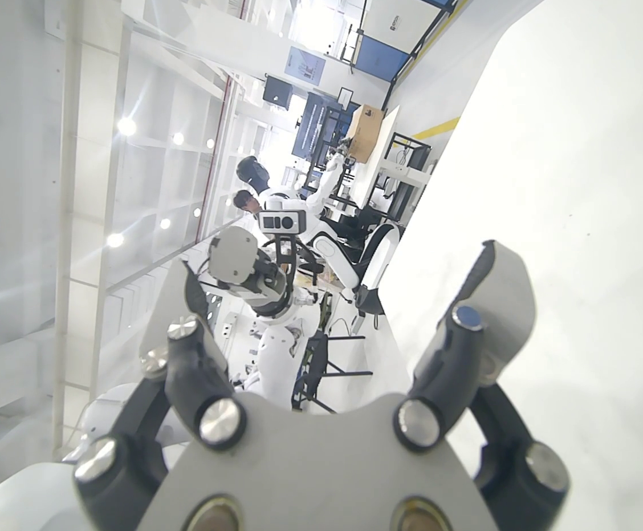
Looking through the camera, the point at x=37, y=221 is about 306 centimetres away.
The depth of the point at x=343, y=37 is 469 centimetres.
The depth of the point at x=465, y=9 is 229 centimetres.
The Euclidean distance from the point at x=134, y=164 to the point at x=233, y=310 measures 281 centimetres.
